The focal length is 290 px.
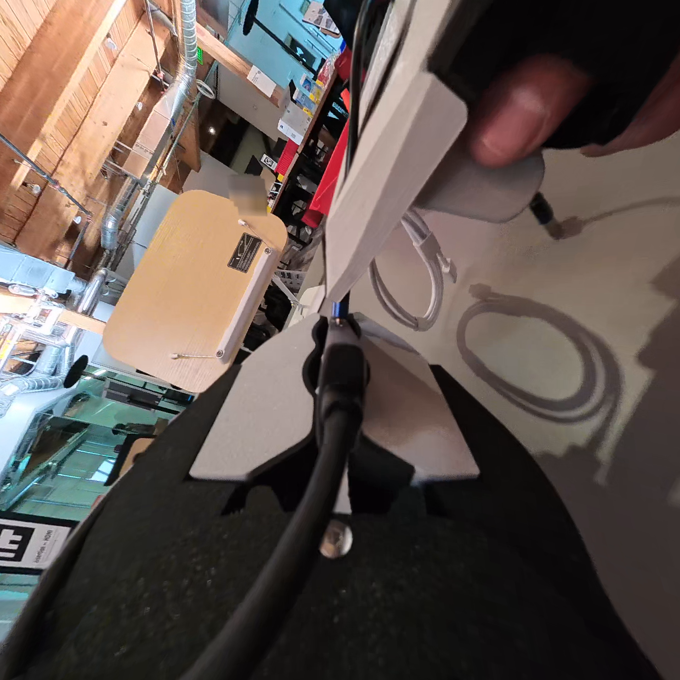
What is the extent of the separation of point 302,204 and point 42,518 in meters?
5.119

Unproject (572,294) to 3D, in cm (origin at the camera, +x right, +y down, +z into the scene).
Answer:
(13.3, -2.6, 16.3)

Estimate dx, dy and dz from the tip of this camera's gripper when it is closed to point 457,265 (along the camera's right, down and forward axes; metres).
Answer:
(0.108, -0.057, 0.116)

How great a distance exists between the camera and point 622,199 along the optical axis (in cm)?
16.0

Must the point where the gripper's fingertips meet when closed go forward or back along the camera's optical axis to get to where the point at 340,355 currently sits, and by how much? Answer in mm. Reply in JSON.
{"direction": "back", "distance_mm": 68}

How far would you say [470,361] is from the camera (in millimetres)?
205

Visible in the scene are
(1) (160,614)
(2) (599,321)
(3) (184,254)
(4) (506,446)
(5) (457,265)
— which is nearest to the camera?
(1) (160,614)

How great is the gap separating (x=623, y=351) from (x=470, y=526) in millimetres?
137

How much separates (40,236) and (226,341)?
5.476 meters

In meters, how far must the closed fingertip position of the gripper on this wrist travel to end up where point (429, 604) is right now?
0.113

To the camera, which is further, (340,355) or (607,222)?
(607,222)

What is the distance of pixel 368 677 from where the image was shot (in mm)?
36

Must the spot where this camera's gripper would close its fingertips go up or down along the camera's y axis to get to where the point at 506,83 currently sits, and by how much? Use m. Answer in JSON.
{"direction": "up", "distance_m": 0.051}

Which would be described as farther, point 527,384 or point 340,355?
point 527,384

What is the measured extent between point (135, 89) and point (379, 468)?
6468mm

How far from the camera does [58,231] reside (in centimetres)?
407.3

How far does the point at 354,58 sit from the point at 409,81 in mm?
61

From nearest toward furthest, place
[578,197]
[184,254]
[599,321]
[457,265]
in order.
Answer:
[599,321] → [578,197] → [457,265] → [184,254]

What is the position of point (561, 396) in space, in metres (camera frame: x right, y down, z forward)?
(0.115, 0.029, 0.147)

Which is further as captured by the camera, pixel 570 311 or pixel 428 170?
pixel 570 311

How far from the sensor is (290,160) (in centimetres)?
270.2

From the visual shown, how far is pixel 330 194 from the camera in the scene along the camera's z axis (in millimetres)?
419

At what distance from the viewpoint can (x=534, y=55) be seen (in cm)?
6.4

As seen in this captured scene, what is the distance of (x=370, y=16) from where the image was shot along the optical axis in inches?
4.14

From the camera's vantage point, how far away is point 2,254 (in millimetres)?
2521

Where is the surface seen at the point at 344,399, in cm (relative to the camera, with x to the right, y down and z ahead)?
(0.1, 1.3, 6.2)

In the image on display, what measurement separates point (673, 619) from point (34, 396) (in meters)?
6.282
